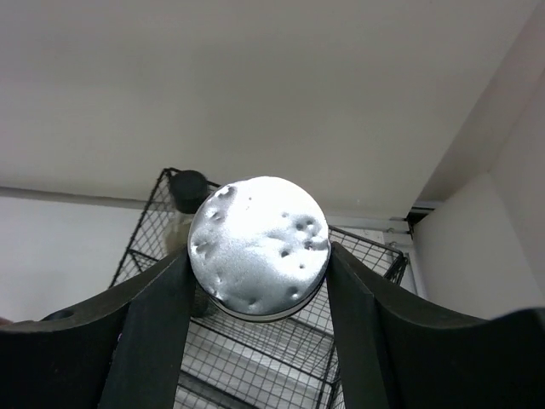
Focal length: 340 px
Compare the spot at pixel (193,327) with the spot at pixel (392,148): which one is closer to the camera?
the spot at pixel (193,327)
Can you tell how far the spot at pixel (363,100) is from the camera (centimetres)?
44.8 cm
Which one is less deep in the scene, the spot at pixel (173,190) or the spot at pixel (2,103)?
the spot at pixel (173,190)
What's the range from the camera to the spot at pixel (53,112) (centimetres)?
48.1 cm
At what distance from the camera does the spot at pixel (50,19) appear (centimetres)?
38.3 cm
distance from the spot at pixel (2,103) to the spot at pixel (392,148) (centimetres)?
57.0 cm
